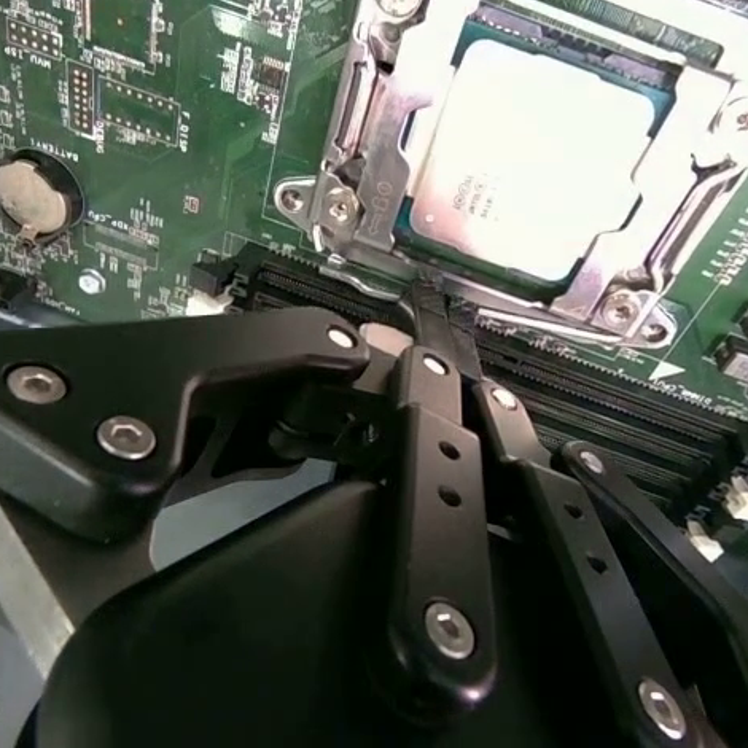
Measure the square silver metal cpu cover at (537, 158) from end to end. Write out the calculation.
Real span ≈ 4.3 cm
Edges: (500, 265), (571, 65)
Span in the image = √((571 − 500)² + (265 − 65)²) = 212 px
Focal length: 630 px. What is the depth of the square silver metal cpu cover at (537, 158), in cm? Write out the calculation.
Depth = focal length × real span / span in the image = 630 × 4.3 / 212 = 12.8 cm
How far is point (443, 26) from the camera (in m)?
0.12
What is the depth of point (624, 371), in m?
0.16
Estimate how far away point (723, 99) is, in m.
0.12
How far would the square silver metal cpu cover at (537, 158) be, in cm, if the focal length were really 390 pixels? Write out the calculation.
Depth = focal length × real span / span in the image = 390 × 4.3 / 212 = 7.9 cm
